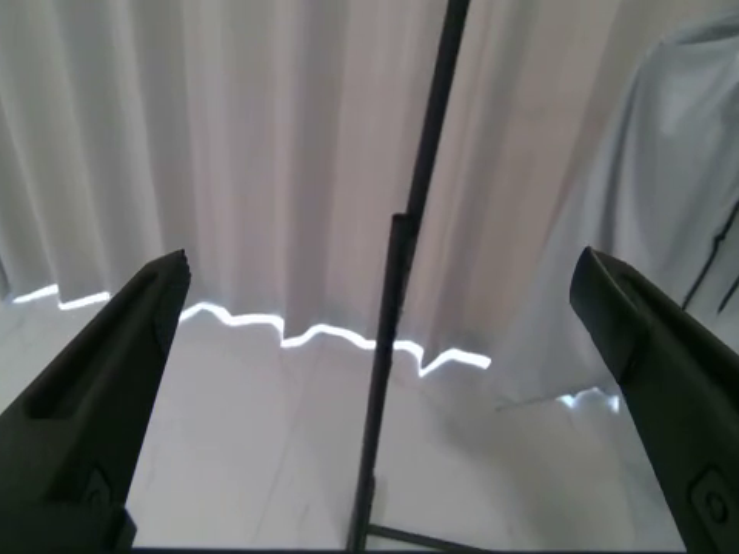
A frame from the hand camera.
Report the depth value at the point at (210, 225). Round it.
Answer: Approx. 146 centimetres
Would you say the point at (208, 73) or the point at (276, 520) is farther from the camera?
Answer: The point at (208, 73)
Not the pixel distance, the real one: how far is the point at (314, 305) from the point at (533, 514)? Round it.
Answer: Approx. 82 centimetres
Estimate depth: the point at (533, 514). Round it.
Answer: Approx. 113 centimetres
